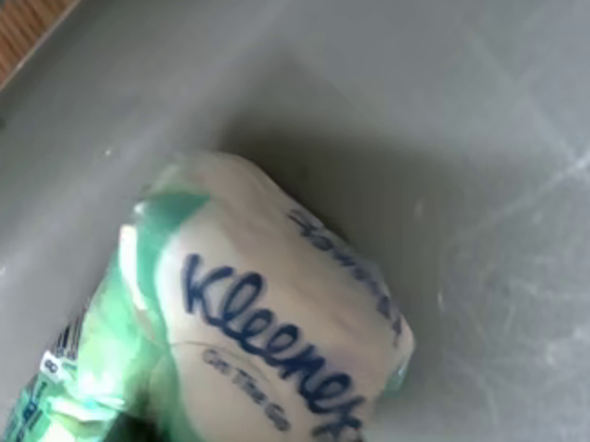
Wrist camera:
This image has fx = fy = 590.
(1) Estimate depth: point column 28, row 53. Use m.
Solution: 0.082 m from the camera.
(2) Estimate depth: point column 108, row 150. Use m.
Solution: 0.098 m from the camera.
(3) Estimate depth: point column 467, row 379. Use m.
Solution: 0.106 m from the camera.
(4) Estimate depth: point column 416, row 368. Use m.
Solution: 0.106 m from the camera.
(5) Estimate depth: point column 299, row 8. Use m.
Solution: 0.092 m from the camera.
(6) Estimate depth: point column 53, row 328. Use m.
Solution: 0.108 m from the camera.
